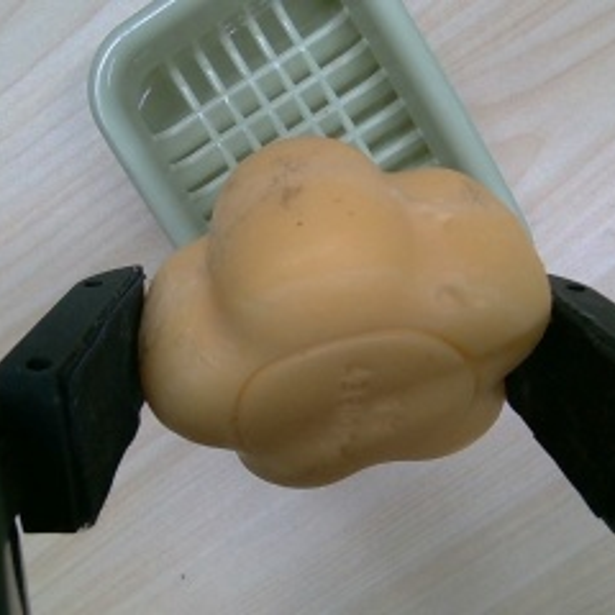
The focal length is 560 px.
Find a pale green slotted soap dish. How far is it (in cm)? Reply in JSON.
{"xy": [224, 75], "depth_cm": 16.3}
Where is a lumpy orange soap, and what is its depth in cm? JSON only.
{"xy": [347, 313], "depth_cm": 7.3}
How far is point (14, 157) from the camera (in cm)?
18.2
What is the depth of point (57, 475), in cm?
7.1
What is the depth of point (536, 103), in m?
0.179
